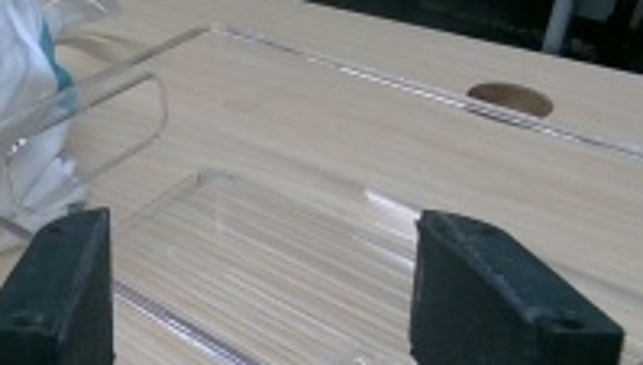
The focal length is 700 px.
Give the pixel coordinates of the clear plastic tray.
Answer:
[521,221]

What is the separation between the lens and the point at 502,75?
18.98 inches

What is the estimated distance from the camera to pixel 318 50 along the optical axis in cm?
50.0

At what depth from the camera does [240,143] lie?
15.17 inches

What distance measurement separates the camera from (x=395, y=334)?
0.274 meters

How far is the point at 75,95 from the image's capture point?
27.8cm

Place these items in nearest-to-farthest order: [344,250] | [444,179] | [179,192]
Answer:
[344,250] < [179,192] < [444,179]

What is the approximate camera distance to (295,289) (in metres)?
0.291

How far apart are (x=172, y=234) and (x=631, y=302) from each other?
7.57 inches

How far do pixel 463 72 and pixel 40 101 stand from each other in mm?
291

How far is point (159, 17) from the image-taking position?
0.533 meters

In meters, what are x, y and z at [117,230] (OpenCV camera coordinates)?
(-0.093, 0.022, 0.312)

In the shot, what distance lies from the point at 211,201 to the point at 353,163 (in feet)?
0.269

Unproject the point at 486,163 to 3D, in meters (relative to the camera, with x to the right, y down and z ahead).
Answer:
(0.084, -0.010, 0.387)

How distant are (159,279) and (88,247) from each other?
0.207 meters

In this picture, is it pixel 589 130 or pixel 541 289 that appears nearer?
pixel 541 289

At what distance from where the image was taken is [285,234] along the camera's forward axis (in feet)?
1.053

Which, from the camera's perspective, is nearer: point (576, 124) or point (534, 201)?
point (534, 201)
